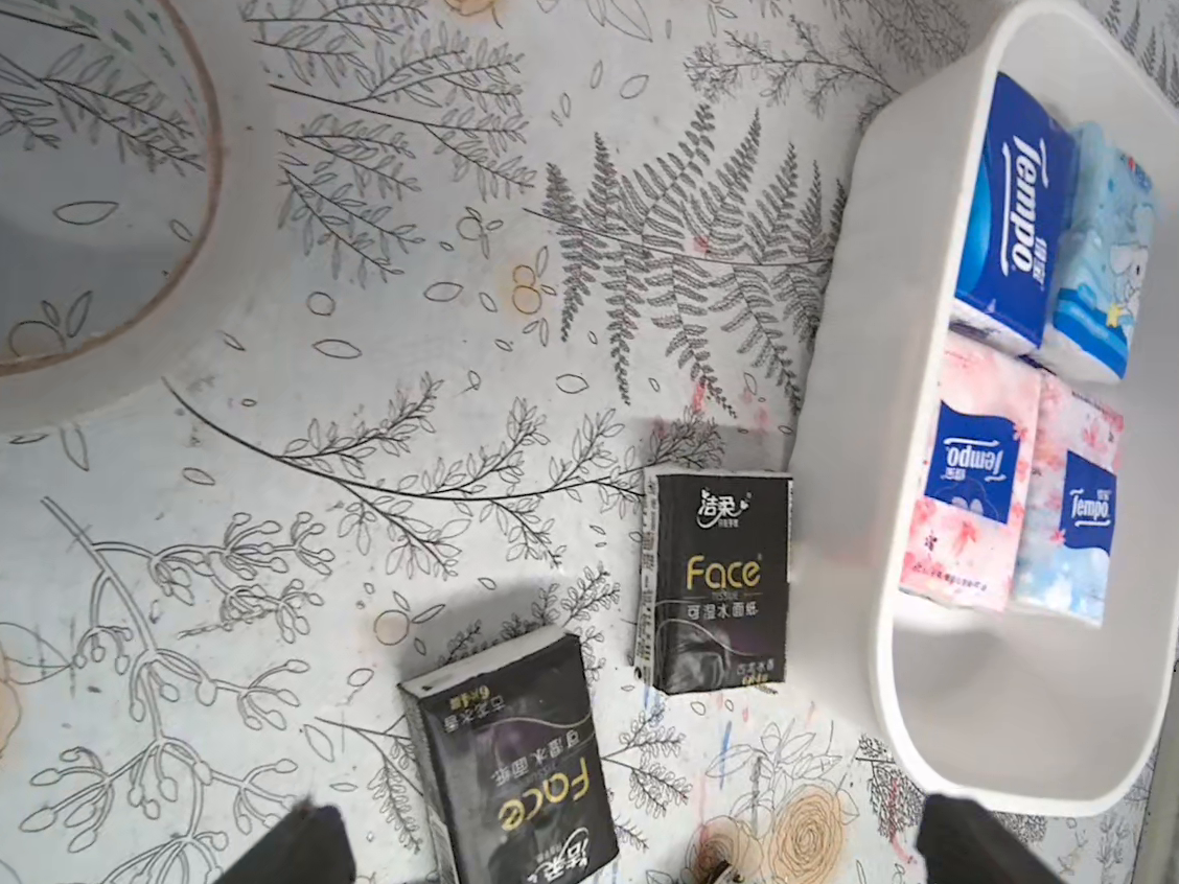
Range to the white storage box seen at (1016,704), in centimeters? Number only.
29.5
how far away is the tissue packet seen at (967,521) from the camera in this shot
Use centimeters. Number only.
21.0
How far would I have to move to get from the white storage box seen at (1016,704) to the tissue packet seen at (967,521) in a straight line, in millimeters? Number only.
134
